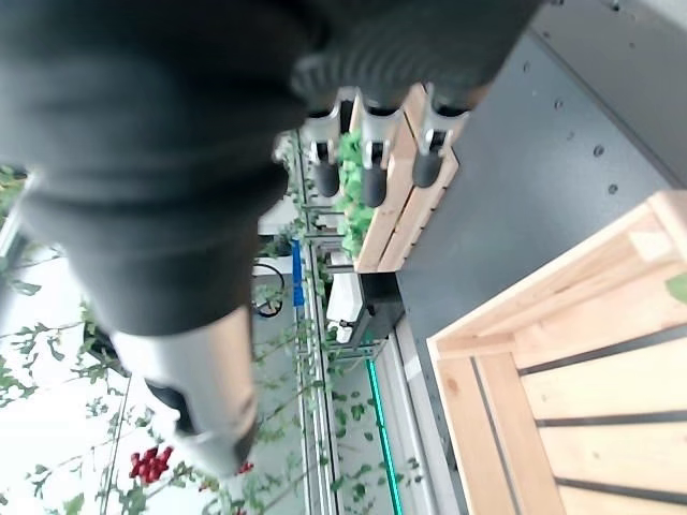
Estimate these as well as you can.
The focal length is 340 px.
- Depth-wise, which is further back, the surface at (x=278, y=201) or the surface at (x=648, y=64)?
- the surface at (x=648, y=64)
- Checking: how far is the surface at (x=422, y=28) from my camera right now, in cm?
- 7.7 cm
- Find the depth of the surface at (x=30, y=165). I need it in cm.
- 6.0 cm
- Camera-to-surface at (x=302, y=43) range, in cm?
- 6.6 cm
- Need to know how much deeper the surface at (x=471, y=489) is than the surface at (x=633, y=115). I need it in cm.
- 7.6 cm
